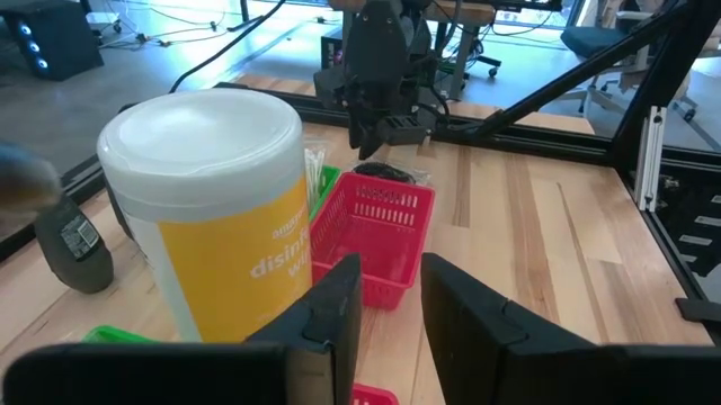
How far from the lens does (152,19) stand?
4.206 m

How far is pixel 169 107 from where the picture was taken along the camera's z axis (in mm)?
210

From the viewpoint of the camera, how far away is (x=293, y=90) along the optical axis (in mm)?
792

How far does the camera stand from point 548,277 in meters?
0.403

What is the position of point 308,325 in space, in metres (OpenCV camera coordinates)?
(-0.009, 0.021, 0.063)

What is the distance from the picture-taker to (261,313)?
0.240 meters

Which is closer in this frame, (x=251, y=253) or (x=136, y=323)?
(x=251, y=253)

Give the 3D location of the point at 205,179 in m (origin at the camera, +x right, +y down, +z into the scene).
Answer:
(-0.072, -0.012, 0.168)

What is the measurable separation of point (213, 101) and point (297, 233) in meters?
0.095

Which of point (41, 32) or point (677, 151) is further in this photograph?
point (41, 32)

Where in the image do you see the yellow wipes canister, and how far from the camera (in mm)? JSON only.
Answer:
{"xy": [220, 214], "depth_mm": 179}

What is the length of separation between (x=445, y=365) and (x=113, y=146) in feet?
0.592

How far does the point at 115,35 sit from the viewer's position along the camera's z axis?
146.25 inches

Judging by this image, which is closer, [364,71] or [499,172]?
[364,71]

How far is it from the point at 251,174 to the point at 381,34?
0.238 m

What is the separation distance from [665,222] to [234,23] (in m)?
4.628

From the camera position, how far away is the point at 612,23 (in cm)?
260.0

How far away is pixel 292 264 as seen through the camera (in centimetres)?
23.7
